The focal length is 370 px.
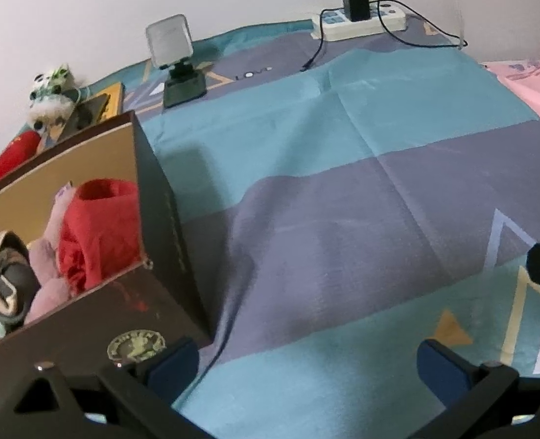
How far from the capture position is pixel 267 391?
228 millimetres

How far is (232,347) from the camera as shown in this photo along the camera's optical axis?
0.26 m

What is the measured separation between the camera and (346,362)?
230 mm

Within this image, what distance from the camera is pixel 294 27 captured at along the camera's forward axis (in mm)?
618

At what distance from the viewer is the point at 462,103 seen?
0.40m

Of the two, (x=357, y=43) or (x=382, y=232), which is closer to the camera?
(x=382, y=232)

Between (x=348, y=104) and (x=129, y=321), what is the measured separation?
0.35m

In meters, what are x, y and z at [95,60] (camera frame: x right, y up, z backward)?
(-0.331, 0.302, -0.580)

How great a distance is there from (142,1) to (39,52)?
8.45 inches

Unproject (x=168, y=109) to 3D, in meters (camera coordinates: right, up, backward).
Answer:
(-0.156, 0.168, -0.522)

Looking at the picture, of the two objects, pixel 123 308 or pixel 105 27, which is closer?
pixel 123 308

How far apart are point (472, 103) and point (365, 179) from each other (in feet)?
0.67

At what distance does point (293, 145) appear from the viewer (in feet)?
1.27

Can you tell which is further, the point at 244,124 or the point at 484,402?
the point at 244,124

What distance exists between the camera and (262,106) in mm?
457

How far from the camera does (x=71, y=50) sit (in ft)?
1.80

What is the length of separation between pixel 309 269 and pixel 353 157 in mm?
141
